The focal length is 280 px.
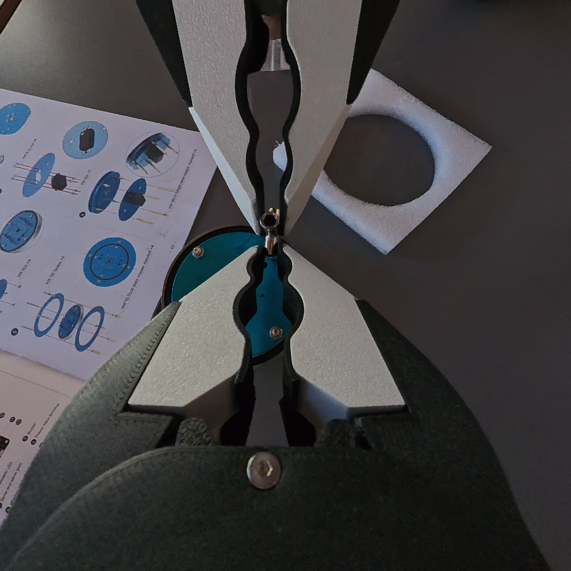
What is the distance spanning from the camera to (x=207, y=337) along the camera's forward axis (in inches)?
3.22

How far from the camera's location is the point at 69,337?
19.0cm

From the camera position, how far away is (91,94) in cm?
24.5

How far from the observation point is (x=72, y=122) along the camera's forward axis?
237mm

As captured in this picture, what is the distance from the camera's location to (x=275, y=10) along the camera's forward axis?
11.1cm

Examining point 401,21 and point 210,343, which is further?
point 401,21

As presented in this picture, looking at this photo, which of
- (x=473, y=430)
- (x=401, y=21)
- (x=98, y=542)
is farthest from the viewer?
(x=401, y=21)

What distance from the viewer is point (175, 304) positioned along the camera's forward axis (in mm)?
93

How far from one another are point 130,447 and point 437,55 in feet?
1.149

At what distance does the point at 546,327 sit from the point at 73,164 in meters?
0.373

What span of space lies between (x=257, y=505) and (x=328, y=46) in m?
0.131

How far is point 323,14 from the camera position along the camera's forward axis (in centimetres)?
9.2

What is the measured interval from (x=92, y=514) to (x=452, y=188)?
244mm

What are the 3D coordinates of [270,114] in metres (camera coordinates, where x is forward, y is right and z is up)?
(0.237, -0.014, 0.148)

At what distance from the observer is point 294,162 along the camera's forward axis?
117 millimetres

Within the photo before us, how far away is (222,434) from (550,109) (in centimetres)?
35.2

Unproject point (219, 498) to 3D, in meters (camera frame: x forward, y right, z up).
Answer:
(0.048, -0.011, -0.035)

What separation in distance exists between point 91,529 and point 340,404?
49 mm

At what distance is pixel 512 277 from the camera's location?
20.1 centimetres

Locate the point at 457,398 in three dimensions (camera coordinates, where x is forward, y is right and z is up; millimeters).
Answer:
(69, 39, -26)

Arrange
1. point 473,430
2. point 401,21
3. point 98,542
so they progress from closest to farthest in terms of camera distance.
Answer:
point 98,542 < point 473,430 < point 401,21

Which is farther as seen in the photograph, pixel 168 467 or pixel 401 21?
pixel 401 21

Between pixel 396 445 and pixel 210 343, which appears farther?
pixel 210 343
